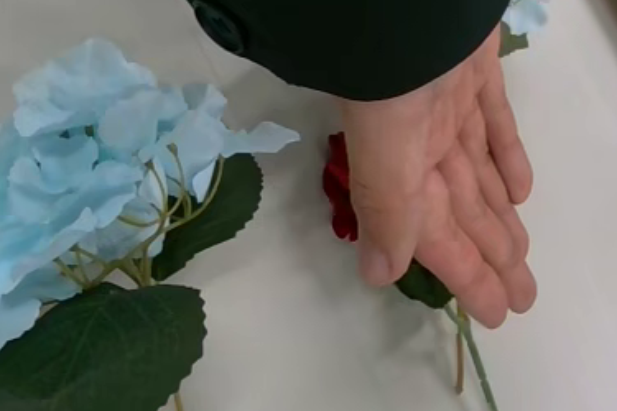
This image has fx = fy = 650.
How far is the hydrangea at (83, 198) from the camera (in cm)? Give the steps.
Actual span ≈ 7.2 cm
Endpoints: (13, 113), (130, 256)
Apparent span = sqrt((130 - 13)^2 + (256 - 113)^2) = 185 px
Depth = focal length * actual span / apparent span = 650 * 7.2 / 185 = 25.3 cm
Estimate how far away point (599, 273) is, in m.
0.538
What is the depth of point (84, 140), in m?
0.254
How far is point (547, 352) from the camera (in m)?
0.476
